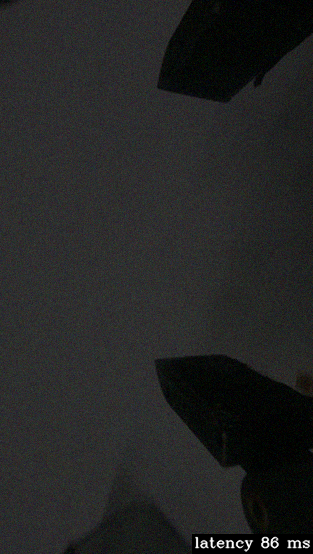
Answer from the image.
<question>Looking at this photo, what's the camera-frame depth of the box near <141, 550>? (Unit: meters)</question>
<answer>About 0.157 meters from the camera.</answer>
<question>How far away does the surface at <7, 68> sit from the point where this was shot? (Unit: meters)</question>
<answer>0.292 meters, roughly.</answer>
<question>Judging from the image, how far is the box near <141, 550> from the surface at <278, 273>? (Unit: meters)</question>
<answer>About 0.141 meters, straight-line.</answer>
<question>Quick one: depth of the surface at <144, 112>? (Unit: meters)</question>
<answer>0.177 meters or so.</answer>
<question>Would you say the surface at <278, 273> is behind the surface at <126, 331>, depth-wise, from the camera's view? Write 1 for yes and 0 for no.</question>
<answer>0</answer>
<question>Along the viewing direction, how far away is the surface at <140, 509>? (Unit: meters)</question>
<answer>0.175 meters.</answer>
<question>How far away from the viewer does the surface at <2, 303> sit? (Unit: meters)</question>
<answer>That's 0.310 meters.</answer>
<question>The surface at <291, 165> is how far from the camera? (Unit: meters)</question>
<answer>Its depth is about 0.125 meters.</answer>
